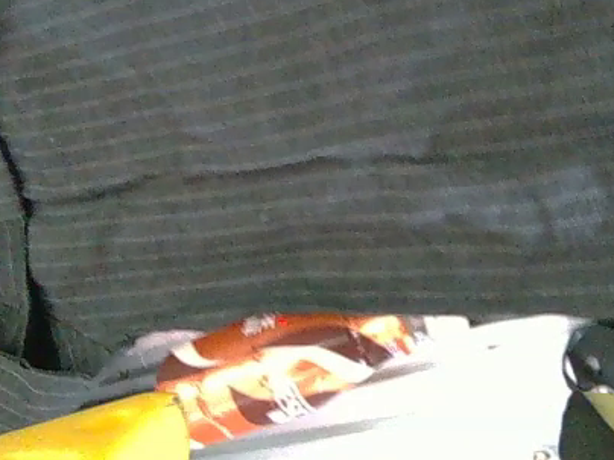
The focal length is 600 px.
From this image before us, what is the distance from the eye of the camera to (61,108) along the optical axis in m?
0.350

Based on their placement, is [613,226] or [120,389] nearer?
[613,226]

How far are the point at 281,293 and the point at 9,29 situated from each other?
0.211 metres

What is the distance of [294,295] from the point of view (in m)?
0.323

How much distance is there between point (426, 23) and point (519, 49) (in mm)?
43

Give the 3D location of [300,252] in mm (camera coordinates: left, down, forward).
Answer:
(3, 12, 326)

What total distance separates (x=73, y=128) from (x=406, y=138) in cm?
19.5

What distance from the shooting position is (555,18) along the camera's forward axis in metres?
0.236

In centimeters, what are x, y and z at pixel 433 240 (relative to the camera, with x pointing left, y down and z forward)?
(-6.3, 0.5, 29.0)

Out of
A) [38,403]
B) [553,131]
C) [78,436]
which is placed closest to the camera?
[78,436]

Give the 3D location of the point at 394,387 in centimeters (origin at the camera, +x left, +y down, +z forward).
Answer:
(-4.8, 8.6, 32.5)

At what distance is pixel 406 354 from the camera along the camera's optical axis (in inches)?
11.70

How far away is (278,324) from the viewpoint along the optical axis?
1.025ft

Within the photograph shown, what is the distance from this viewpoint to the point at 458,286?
289mm

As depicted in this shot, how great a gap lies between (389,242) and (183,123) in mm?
127

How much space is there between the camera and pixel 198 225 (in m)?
0.348

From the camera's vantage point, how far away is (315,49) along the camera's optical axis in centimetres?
28.4

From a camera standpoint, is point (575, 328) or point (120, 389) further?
point (120, 389)

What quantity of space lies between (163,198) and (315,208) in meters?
0.095

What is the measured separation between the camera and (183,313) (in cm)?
36.5

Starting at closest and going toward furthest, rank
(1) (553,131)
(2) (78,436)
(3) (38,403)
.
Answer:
1. (2) (78,436)
2. (1) (553,131)
3. (3) (38,403)

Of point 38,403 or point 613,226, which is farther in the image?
point 38,403

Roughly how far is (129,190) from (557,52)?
244mm
